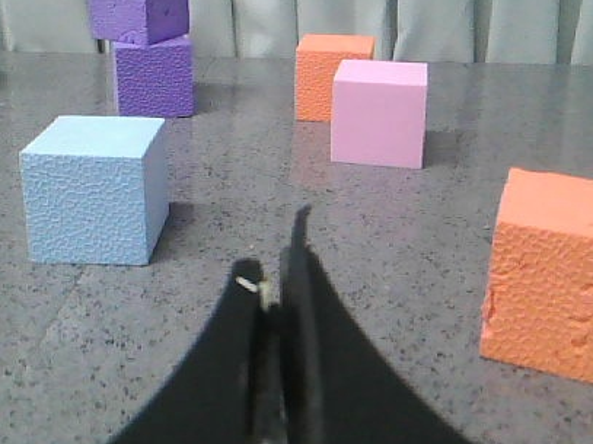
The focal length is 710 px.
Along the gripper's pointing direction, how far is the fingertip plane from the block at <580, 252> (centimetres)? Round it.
Still 12 cm.
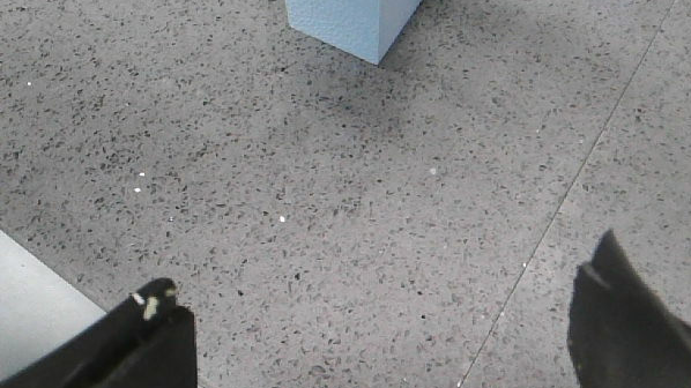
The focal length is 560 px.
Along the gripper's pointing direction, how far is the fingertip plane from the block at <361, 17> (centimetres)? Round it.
Still 20 cm.
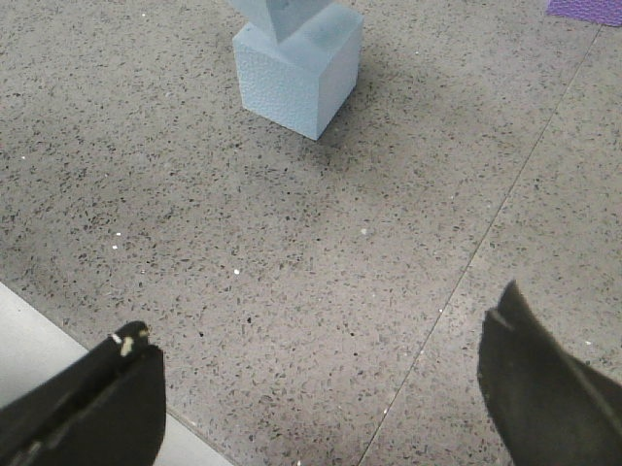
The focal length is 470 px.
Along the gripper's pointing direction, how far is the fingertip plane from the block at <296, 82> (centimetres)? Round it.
Still 19 cm.
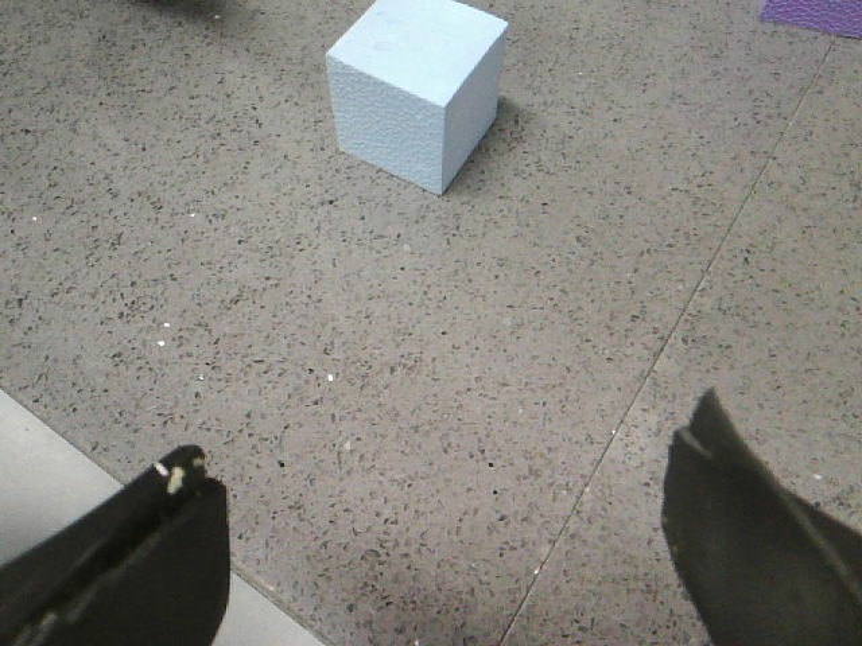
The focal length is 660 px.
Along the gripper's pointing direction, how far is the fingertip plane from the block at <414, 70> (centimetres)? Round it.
Still 20 cm.
